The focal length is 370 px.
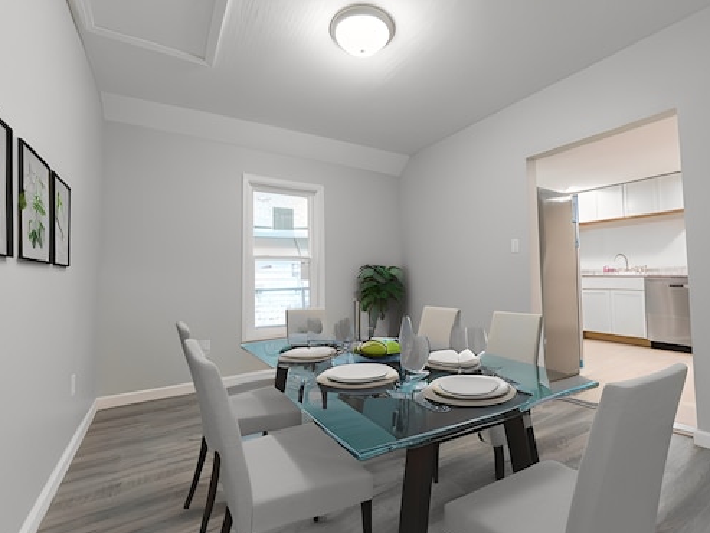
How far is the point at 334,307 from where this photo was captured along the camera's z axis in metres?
4.50

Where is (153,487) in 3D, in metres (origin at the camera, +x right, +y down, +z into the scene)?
(-1.04, 1.14, 2.01)

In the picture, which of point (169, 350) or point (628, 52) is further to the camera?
point (169, 350)

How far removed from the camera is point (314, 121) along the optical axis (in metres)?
3.88

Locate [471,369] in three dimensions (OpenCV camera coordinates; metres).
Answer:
(0.53, 0.46, 1.65)

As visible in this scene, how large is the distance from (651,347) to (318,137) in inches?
207

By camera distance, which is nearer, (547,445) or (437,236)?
(547,445)

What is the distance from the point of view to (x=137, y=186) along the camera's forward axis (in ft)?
11.5

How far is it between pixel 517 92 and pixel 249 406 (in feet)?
10.7

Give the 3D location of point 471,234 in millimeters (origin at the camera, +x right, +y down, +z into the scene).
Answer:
(1252, -348, 3912)

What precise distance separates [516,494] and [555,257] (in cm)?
314

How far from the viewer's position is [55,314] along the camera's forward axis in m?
2.02

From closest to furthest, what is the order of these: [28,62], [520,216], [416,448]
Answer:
[416,448], [28,62], [520,216]

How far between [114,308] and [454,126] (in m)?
3.75

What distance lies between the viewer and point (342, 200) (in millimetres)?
4601

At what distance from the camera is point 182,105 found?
3.52 m

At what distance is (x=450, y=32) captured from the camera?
2.43 meters

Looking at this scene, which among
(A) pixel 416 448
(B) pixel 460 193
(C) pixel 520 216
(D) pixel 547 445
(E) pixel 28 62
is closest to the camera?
(A) pixel 416 448

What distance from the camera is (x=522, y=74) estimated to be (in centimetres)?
293

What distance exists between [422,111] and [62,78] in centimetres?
278

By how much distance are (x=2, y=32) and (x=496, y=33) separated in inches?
100

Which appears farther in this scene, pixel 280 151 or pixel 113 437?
pixel 280 151

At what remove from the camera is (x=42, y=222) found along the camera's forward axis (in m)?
1.78
